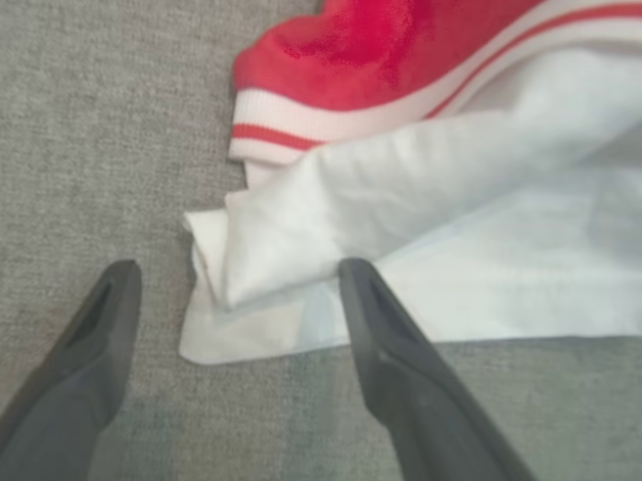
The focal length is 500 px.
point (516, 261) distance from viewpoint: 125 mm
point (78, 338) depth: 79 mm
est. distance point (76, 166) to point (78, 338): 44 mm
